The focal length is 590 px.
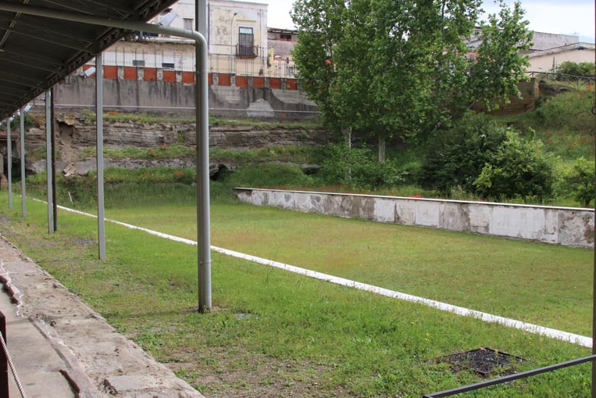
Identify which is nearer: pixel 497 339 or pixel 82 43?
pixel 497 339

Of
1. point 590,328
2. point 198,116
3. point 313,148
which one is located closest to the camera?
point 590,328

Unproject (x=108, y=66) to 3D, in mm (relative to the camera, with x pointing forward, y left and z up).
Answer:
(40789, 12718, 8958)

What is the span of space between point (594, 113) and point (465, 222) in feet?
43.1

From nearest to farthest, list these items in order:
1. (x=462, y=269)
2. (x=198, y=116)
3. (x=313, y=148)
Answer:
(x=198, y=116), (x=462, y=269), (x=313, y=148)

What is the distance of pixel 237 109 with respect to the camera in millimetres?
41447

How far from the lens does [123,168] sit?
3498cm

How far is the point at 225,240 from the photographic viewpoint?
15.2 meters

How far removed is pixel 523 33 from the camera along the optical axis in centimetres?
2591

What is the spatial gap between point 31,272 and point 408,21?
70.5ft

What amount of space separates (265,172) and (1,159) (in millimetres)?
17337

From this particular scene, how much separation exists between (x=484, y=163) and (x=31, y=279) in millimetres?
16202

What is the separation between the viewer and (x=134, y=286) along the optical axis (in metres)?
9.43

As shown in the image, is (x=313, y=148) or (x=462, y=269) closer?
(x=462, y=269)

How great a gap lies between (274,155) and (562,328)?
31838 millimetres

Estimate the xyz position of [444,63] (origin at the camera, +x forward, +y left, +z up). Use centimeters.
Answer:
(2775, -694, 639)

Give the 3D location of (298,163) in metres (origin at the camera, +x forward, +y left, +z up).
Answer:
(37.45, -0.06, 2.21)

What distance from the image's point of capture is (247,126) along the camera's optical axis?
127ft

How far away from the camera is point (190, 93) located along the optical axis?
135ft

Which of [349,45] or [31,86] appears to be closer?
[31,86]

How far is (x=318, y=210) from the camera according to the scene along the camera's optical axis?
23.2 meters

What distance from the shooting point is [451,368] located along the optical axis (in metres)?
5.16

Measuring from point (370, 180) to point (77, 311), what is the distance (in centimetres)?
2151
